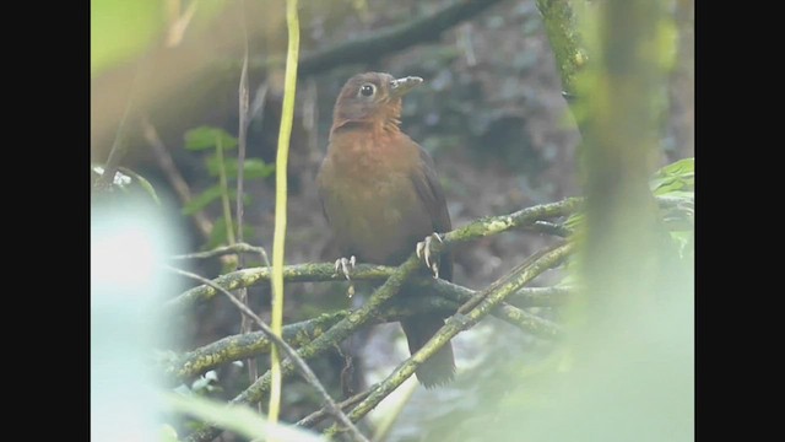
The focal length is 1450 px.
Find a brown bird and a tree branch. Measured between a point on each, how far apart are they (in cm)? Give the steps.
Brown bird: pixel (385, 198), depth: about 77.6 cm
Tree branch: pixel (378, 271), depth: about 75.5 cm
Difference in the image plane: about 3.9 cm
Depth difference = 77.6 - 75.5 = 2.1 cm
Distance = sqrt(difference in the image plane^2 + depth difference^2) = sqrt(3.9^2 + 2.1^2) = 4.4 cm
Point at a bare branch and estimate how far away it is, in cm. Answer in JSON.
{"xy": [463, 324], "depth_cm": 73.2}
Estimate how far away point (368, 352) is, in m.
0.74
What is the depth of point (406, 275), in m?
0.75
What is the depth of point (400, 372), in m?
0.73
